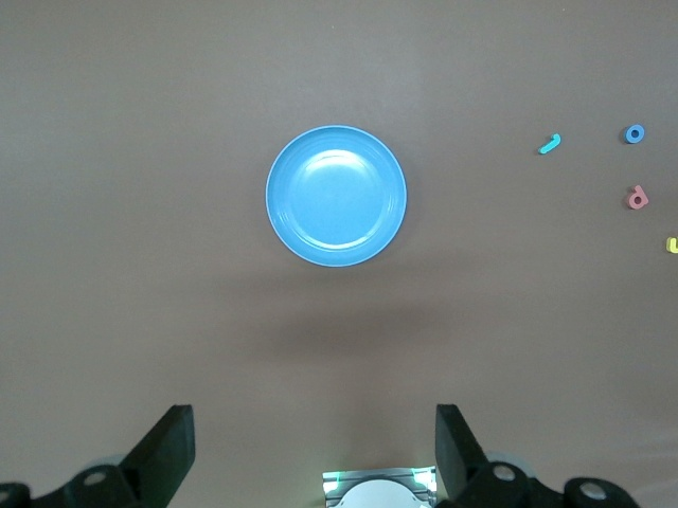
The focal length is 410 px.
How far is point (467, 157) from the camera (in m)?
0.588
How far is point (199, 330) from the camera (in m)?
0.646
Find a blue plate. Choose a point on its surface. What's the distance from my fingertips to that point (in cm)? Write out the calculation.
Where the fingertips would meet: at (316, 413), depth: about 16.4 cm
Blue plate: at (335, 185), depth: about 59.1 cm
Forward = object depth - fingertip depth = 59.1 - 16.4 = 42.7 cm
Right of the fingertips: about 0.0 cm
Down from the fingertips: about -16.7 cm
Distance = sqrt(forward^2 + right^2 + down^2) = sqrt(42.7^2 + 0.0^2 + (-16.7)^2) = 45.8 cm
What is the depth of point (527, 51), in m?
0.556
